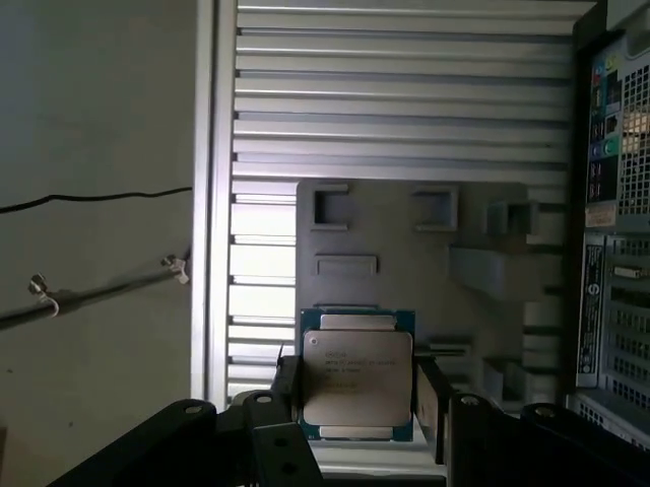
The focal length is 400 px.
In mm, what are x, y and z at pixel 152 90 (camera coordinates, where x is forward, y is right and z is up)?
(1222, -531, 484)

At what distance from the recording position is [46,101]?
1.232 meters

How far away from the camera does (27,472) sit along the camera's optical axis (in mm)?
1294

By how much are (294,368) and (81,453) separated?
1508 millimetres

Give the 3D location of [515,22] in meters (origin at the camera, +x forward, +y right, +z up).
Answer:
(0.373, 0.178, 0.212)

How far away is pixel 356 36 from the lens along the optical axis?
1.240 feet

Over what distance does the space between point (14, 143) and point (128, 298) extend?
23.66 inches

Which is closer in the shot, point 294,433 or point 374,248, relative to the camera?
point 294,433

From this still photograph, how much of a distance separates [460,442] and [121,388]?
141.0cm

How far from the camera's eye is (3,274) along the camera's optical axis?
49.50 inches

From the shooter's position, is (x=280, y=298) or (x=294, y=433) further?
(x=280, y=298)

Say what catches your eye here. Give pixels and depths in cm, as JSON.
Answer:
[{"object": "cpu", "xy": [358, 377], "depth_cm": 15.6}]

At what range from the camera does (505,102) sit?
37.7cm

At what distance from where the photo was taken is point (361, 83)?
14.95 inches

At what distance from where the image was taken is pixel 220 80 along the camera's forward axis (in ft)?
1.258

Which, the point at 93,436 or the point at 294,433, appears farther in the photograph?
the point at 93,436

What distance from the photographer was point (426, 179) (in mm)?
381

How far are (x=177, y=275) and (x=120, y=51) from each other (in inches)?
30.85
